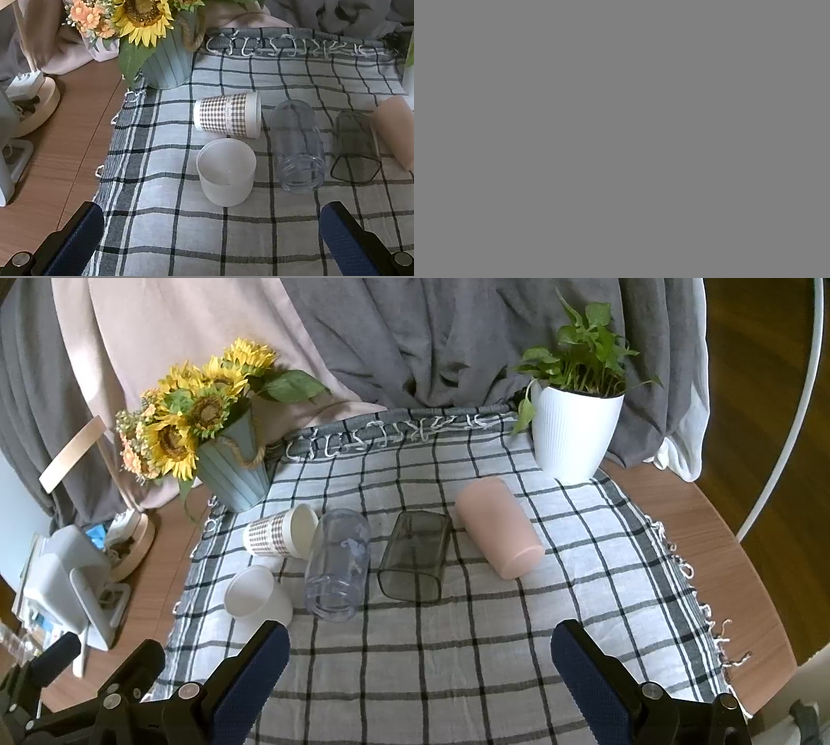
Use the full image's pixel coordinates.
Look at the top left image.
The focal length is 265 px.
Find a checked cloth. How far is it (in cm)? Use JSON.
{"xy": [237, 266], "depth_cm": 26.7}
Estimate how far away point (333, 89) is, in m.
0.47
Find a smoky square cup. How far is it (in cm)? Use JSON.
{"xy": [356, 147], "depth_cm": 36.9}
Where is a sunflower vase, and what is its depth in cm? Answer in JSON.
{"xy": [168, 61], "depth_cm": 44.2}
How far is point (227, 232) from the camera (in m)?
0.30
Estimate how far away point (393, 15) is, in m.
0.50
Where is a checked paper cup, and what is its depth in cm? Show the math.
Position in the image: (228, 114)
Endpoints: (193, 115), (261, 115)
Apparent size = 261 − 193 = 68 px
Real size ≈ 9.8 cm
Distance from the camera = focal length × real size ÷ apparent size = 265 × 9.8 ÷ 68 = 38.2 cm
